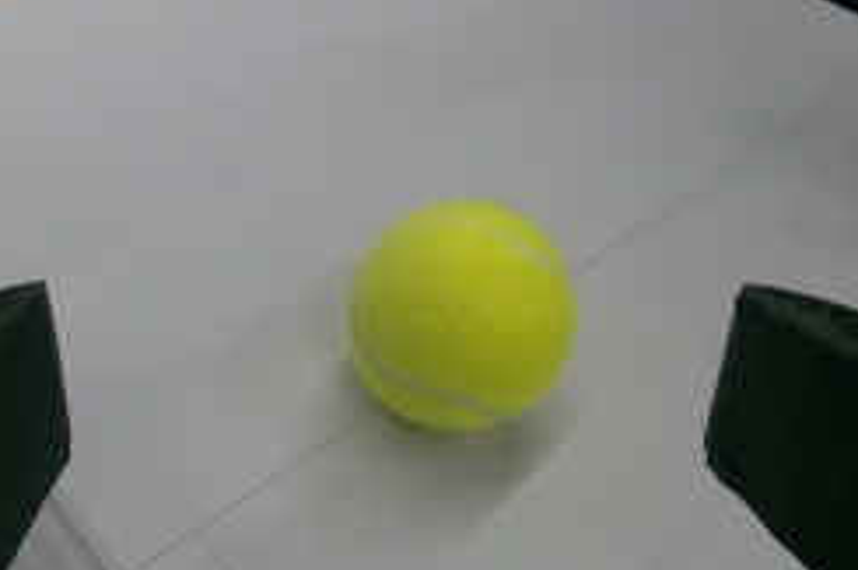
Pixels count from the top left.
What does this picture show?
It shows a yellow tennis ball on a light grey surface, between the two dark, open fingers of a gripper.

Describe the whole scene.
A bright yellow tennis ball with pale curved seams rests on a plain light grey surface crossed by a thin diagonal line. Two dark gripper fingers reach in from the left and right edges, one on each side of the ball. The ball casts a soft shadow on the surface, and nothing is being held.

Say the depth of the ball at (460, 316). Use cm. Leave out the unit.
19.6

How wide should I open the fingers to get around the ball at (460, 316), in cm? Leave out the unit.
6.3

